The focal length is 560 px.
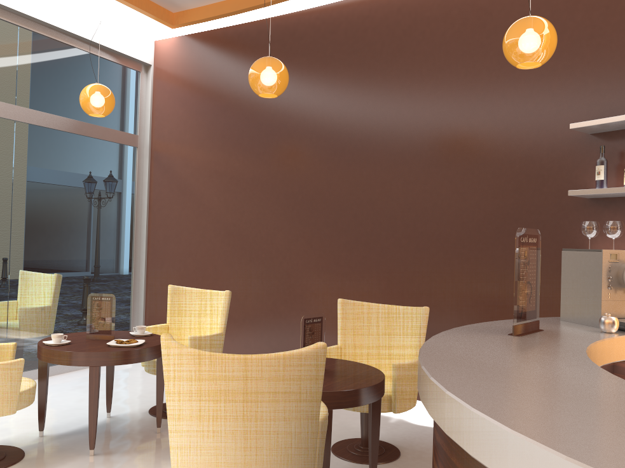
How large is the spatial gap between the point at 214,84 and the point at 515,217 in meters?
3.66

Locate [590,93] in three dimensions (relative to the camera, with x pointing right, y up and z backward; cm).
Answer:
(193, 98, -391)

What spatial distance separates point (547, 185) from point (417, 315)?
4.45 ft

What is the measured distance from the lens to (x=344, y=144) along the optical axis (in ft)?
17.8

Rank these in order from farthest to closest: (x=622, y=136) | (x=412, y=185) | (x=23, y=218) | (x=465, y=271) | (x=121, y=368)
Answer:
(x=121, y=368)
(x=23, y=218)
(x=412, y=185)
(x=465, y=271)
(x=622, y=136)

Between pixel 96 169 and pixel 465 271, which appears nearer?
pixel 465 271

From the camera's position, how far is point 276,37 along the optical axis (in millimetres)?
5904

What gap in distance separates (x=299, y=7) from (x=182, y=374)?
464cm

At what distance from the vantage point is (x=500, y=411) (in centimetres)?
114

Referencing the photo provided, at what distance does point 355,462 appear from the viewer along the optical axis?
368 cm

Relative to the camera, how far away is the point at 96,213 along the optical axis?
616 centimetres

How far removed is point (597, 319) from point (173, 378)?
1830 mm

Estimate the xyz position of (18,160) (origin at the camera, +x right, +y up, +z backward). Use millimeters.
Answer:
(-2792, 695, -5349)

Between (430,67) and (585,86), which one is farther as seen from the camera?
(430,67)

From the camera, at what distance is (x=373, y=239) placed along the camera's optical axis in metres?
5.20

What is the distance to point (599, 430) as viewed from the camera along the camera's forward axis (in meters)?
1.04

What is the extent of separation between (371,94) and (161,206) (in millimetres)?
2870

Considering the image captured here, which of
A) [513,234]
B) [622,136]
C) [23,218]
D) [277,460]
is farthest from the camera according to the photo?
[23,218]

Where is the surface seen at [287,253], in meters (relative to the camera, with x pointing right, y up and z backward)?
(-0.25, -0.20, -5.75)

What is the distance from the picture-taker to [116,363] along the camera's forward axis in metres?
3.70

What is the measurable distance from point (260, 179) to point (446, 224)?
6.98 feet

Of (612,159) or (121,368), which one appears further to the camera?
(121,368)

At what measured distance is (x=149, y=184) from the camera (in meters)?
6.73
